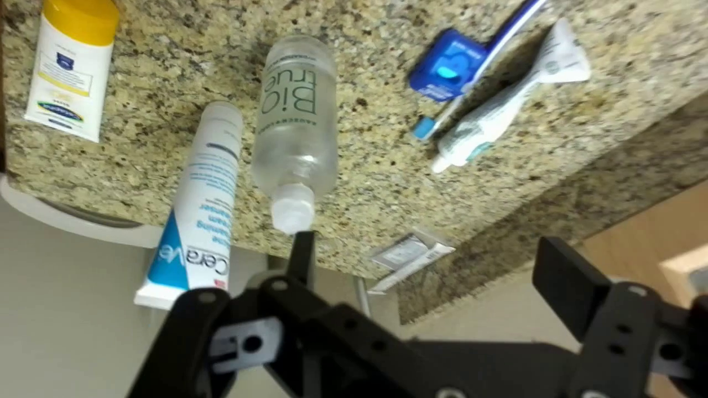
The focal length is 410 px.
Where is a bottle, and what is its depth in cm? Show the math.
Position in the image: (296, 127)
Edges: (255, 134), (337, 134)
Apparent span = 337 − 255 = 82 px
Real span ≈ 5.7 cm
Depth = focal length × real span ÷ apparent span = 410 × 5.7 ÷ 82 = 28.5 cm
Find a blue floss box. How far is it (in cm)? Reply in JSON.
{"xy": [449, 66], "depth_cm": 33.8}
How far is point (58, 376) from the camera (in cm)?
124.9
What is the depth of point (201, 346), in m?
0.088
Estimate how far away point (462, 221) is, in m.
0.565
